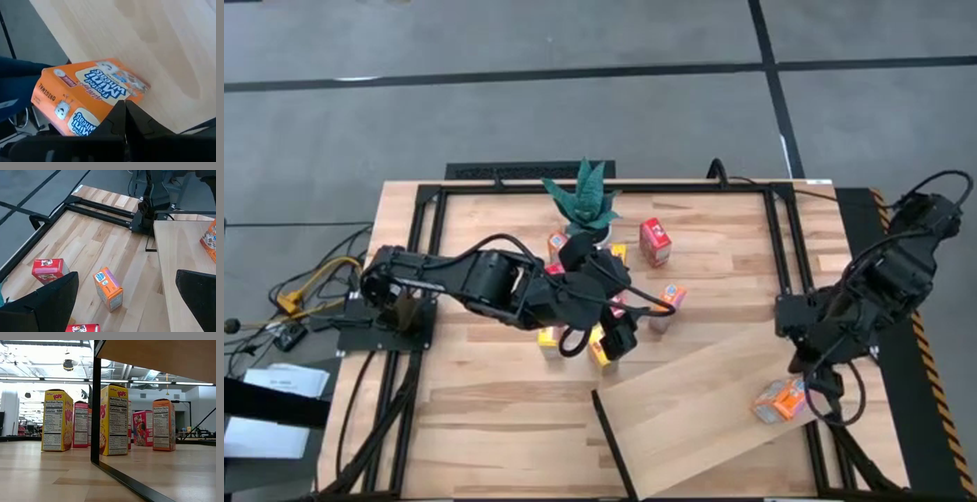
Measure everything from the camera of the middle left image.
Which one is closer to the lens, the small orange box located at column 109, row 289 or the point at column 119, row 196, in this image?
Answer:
the small orange box located at column 109, row 289
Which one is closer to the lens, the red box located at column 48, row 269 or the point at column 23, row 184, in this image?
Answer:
the red box located at column 48, row 269
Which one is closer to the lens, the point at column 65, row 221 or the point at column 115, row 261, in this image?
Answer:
the point at column 115, row 261
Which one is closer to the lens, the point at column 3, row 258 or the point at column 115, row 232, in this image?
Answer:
the point at column 115, row 232
